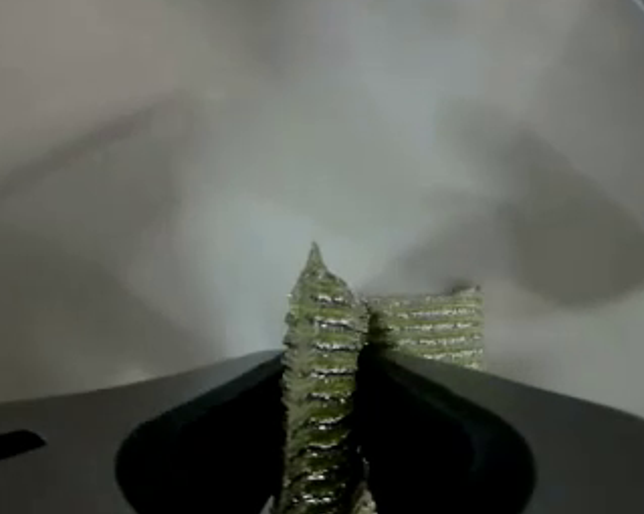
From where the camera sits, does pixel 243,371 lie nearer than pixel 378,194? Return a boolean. True
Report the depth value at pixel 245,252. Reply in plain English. Looks like 0.135 m.
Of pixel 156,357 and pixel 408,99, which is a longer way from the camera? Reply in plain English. Pixel 156,357 is the farther one.
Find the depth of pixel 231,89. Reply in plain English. The camera is 0.123 m from pixel 231,89.
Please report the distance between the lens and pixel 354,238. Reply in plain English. Roughly 0.132 m.
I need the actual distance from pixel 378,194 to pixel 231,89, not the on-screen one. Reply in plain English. roughly 0.083 m
